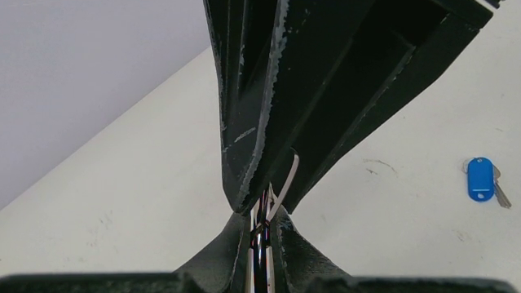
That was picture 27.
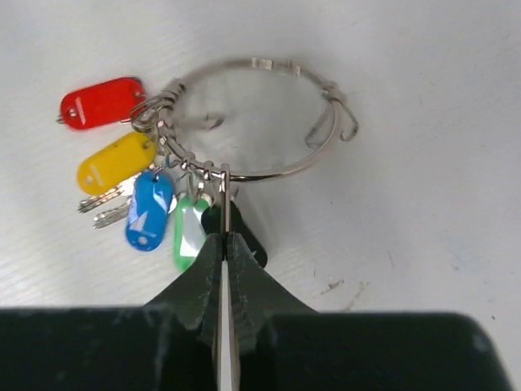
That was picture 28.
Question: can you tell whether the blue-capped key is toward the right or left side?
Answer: left

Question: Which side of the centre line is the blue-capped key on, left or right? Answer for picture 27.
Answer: right

